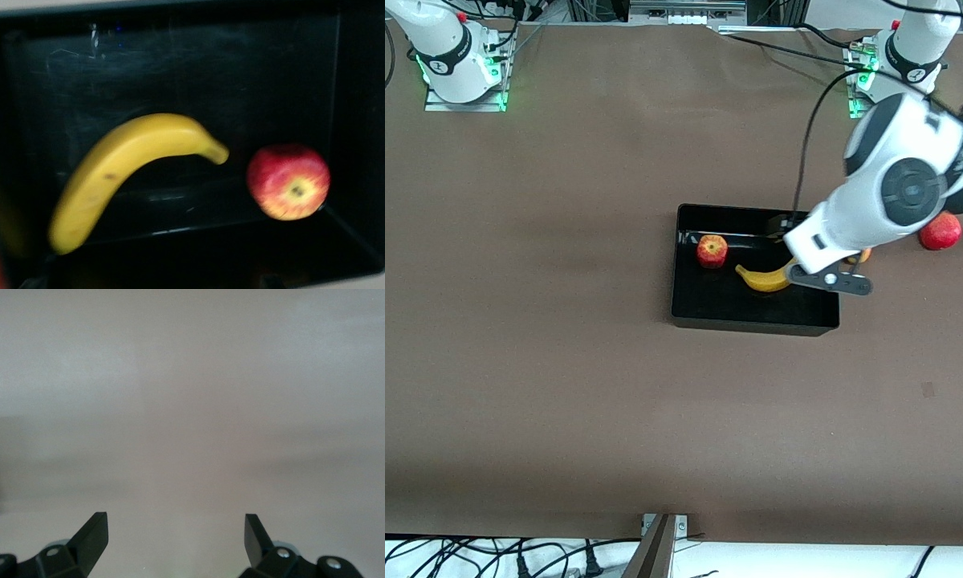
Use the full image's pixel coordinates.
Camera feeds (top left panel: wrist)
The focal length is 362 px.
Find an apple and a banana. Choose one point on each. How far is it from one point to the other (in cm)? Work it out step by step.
Apple: pixel (288, 182), depth: about 31.2 cm
Banana: pixel (125, 172), depth: about 31.3 cm
Gap across the image: about 14.1 cm
Depth gap = 31.3 - 31.2 = 0.1 cm
Distance = sqrt(gap across the image^2 + depth gap^2) = sqrt(14.1^2 + 0.1^2) = 14.1 cm
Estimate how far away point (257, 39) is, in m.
0.33
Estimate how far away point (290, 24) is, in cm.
32.9
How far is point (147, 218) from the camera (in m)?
0.38
